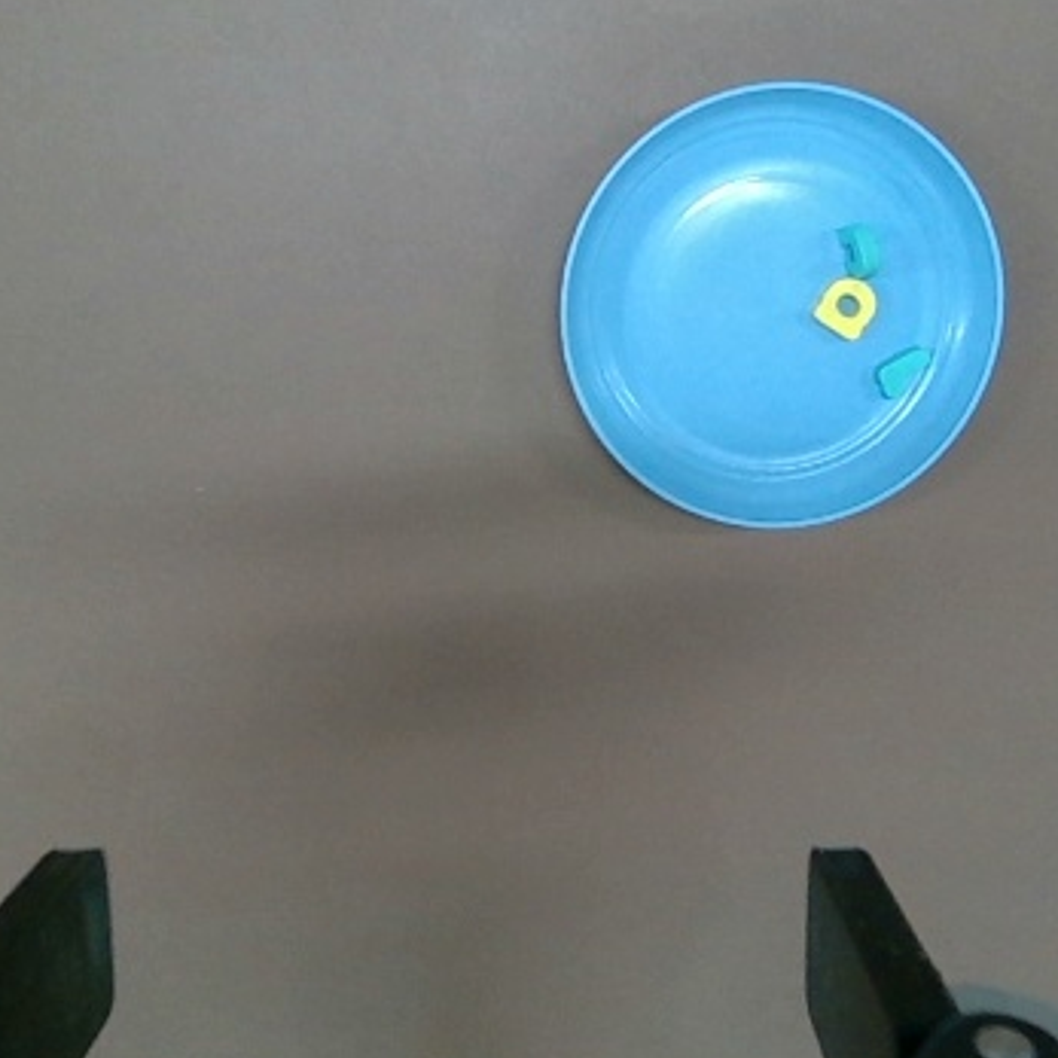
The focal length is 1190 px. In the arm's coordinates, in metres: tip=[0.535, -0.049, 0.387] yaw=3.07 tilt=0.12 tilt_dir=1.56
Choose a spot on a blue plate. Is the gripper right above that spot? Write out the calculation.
Blue plate: pixel (754, 416)
Where the gripper would land: (507, 388)
Error right in the picture ≈ 0.113 m
Error up in the picture ≈ -0.016 m
Picture right, in the arm's axes = (cos(yaw), sin(yaw)) = (cos(3.07), sin(3.07)) = (-0.997, 0.072)
Picture up, in the arm's axes = (-sin(yaw), cos(yaw)) = (-0.072, -0.997)
Move = error right × picture right + error up × picture up = 0.113 × (-0.997, 0.072) + (-0.016) × (-0.072, -0.997) = (-0.112, 0.024) m
Goal = tip + move = (0.535, -0.049) + (-0.112, 0.024) = (0.423, -0.025) m
Length of the move = √((-0.112)² + 0.024²) = 0.115 m
Lined up (within 0.02 m)? 0.115 ≥ 0.02, so no
